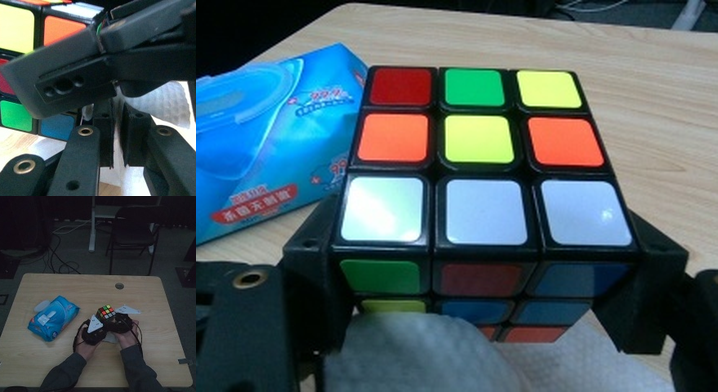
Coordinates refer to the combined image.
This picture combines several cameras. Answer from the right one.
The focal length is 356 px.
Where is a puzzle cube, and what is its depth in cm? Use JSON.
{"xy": [484, 212], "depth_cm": 7.2}
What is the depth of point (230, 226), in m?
0.250
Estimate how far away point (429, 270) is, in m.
0.071
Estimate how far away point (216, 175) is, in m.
0.229
